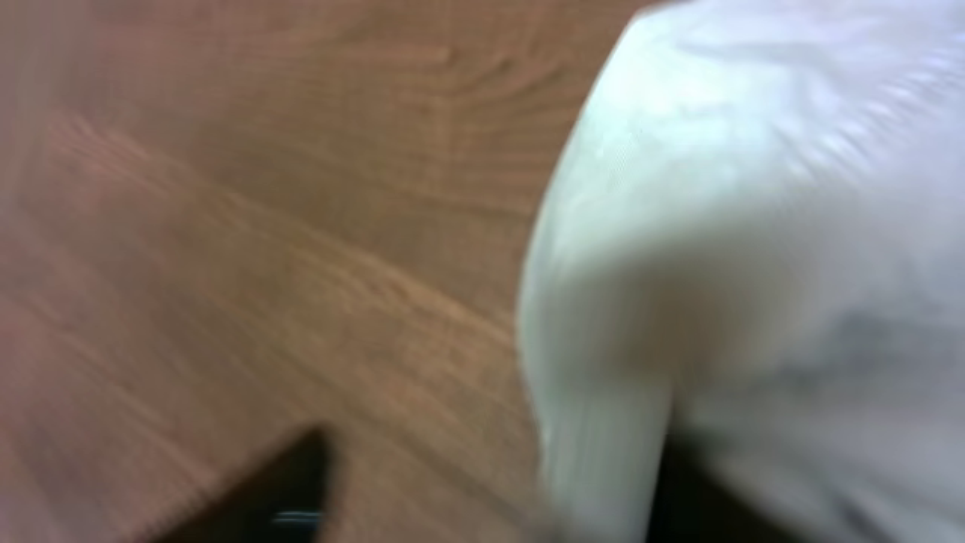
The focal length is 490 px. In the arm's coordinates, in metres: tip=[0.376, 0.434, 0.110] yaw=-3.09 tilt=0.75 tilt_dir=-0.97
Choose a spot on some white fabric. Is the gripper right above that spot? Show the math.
White fabric: pixel (745, 272)
Going straight down, the gripper lands at: (605, 405)
Error right in the picture ≈ 0.055 m
Error up in the picture ≈ 0.051 m
Picture right, in the arm's axes = (cos(yaw), sin(yaw)) = (cos(-3.09), sin(-3.09)) = (-0.999, -0.052)
Picture up, in the arm's axes = (-sin(yaw), cos(yaw)) = (0.052, -0.999)
Move = error right × picture right + error up × picture up = 0.055 × (-0.999, -0.052) + 0.051 × (0.052, -0.999) = (-0.052, -0.054) m
New position = tip + move = (0.376, 0.434) + (-0.052, -0.054) = (0.324, 0.380) m
Distance to move = √((-0.052)² + (-0.054)²) = 0.075 m
Lined up (within 0.02 m)? 0.075 ≥ 0.02, so no
